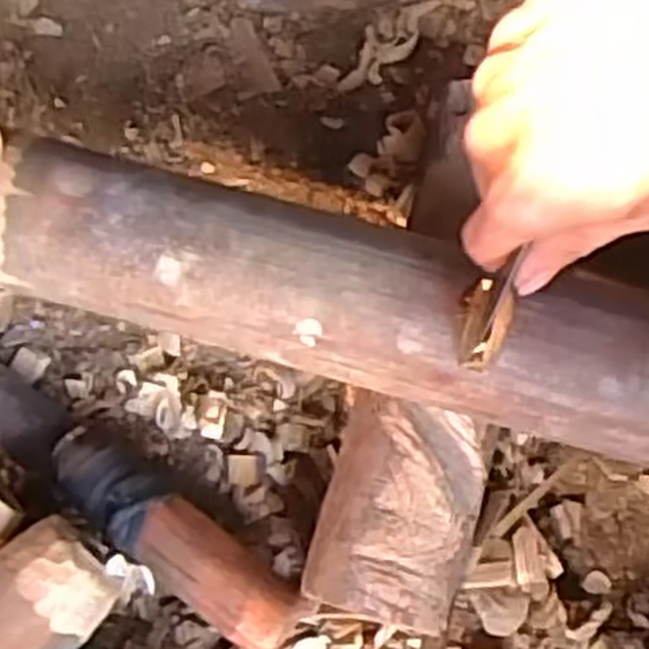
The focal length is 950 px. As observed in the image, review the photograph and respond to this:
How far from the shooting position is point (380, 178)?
1.715ft

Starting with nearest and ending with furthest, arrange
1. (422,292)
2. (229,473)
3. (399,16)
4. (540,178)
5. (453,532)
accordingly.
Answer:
1. (540,178)
2. (422,292)
3. (453,532)
4. (229,473)
5. (399,16)

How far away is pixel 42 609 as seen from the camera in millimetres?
397

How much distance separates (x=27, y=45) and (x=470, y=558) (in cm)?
36.8

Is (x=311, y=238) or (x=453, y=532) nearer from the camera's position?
(x=311, y=238)

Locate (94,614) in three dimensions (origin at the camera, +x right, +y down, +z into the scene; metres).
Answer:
(-0.100, 0.127, 0.409)

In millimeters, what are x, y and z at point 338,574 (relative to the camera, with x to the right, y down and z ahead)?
(6, 110, 416)

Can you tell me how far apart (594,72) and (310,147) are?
0.824ft

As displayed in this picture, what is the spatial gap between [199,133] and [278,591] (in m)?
0.254

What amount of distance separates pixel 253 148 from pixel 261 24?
0.242 feet

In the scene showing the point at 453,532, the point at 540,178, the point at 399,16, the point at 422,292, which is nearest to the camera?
the point at 540,178

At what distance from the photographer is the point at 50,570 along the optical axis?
40.1cm

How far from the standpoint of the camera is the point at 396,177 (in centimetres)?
52.3

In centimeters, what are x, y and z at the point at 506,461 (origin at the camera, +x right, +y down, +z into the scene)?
(9.3, 7.0, 48.8)

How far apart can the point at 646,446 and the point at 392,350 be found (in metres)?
0.112

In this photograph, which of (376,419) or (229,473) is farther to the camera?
(229,473)

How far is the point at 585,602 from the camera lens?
47.0cm

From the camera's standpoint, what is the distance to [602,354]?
0.384 meters

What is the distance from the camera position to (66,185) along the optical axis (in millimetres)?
392

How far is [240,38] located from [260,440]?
0.225m

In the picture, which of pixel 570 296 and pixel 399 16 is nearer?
pixel 570 296

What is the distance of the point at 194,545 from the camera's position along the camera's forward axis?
43.4cm

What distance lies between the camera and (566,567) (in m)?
0.479
